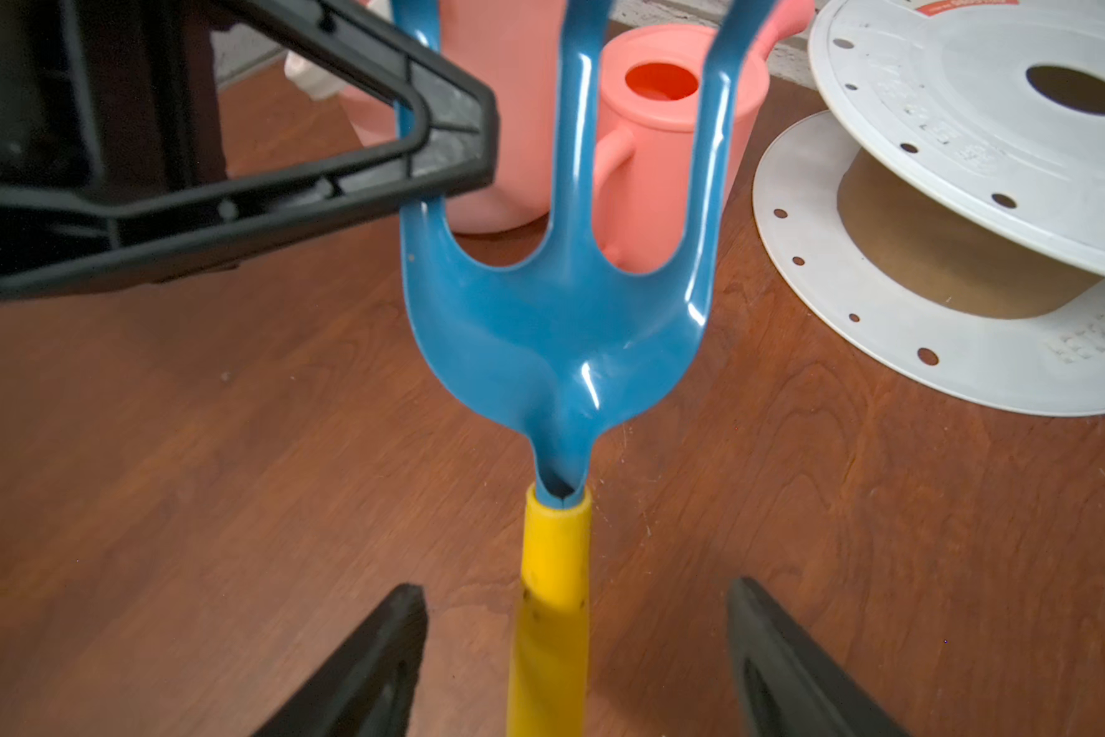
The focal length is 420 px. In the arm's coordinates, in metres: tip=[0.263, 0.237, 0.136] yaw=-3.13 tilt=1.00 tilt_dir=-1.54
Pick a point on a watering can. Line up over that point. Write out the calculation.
Watering can: pixel (667, 154)
Spot straight below the gripper: (582, 608)
Error right in the picture ~ 0.043 m
Error up in the picture ~ 0.202 m
Picture right, in the arm's axes = (cos(yaw), sin(yaw)) = (cos(-3.13), sin(-3.13)) = (-1.000, -0.012)
Picture up, in the arm's axes = (-sin(yaw), cos(yaw)) = (0.012, -1.000)
Move = error right * picture right + error up * picture up = 0.043 * (-1.000, -0.012) + 0.202 * (0.012, -1.000) = (-0.041, -0.203) m
Goal = tip + move = (0.263, 0.237) + (-0.041, -0.203) = (0.222, 0.034) m
Distance to move = sqrt((-0.041)**2 + (-0.203)**2) = 0.207 m
Lined up before moving (within 0.02 m)? 0.207 >= 0.02, so no
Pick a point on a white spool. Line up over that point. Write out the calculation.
White spool: pixel (971, 362)
Spot straight below the gripper: (582, 608)
Error right in the picture ~ 0.244 m
Error up in the picture ~ 0.138 m
Picture right, in the arm's axes = (cos(yaw), sin(yaw)) = (cos(-3.13), sin(-3.13)) = (-1.000, -0.012)
Picture up, in the arm's axes = (-sin(yaw), cos(yaw)) = (0.012, -1.000)
Move = error right * picture right + error up * picture up = 0.244 * (-1.000, -0.012) + 0.138 * (0.012, -1.000) = (-0.242, -0.141) m
Goal = tip + move = (0.263, 0.237) + (-0.242, -0.141) = (0.021, 0.096) m
Distance to move = sqrt((-0.242)**2 + (-0.141)**2) = 0.280 m
Lined up before moving (within 0.02 m)? 0.280 >= 0.02, so no
